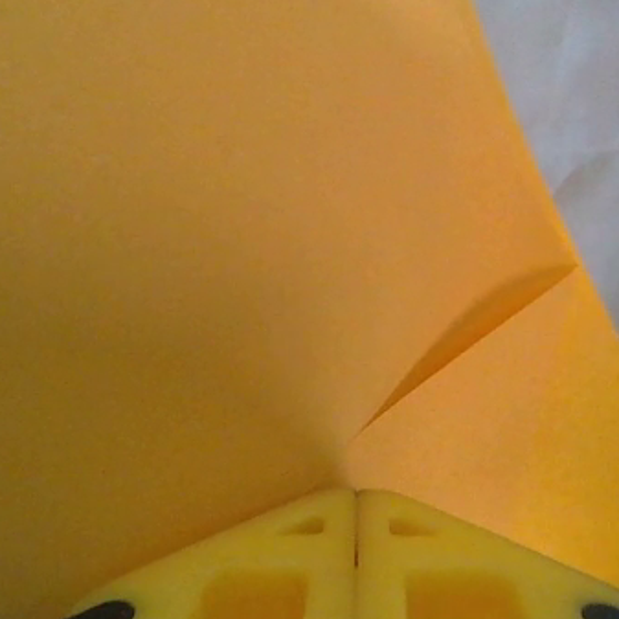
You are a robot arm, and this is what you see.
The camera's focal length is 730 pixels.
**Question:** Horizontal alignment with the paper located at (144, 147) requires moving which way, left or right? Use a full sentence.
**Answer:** The lateral correction needed for the paper located at (144, 147) is to the left.

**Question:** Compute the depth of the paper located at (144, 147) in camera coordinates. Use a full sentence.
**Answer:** The camera sees the paper located at (144, 147) at a depth of 7.3cm.

